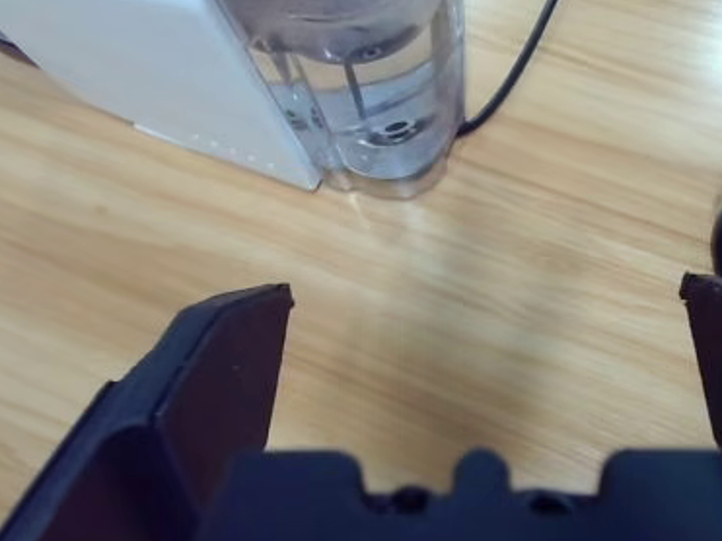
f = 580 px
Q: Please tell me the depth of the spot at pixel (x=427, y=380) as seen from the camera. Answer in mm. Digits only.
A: 308
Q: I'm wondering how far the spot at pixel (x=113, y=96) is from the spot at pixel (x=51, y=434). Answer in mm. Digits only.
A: 189
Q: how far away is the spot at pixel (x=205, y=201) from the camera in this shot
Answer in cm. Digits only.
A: 37.3
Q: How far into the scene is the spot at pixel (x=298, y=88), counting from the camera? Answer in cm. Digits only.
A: 26.3
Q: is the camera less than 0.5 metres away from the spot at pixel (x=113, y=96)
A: yes
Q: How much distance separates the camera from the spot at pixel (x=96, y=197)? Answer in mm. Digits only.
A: 388
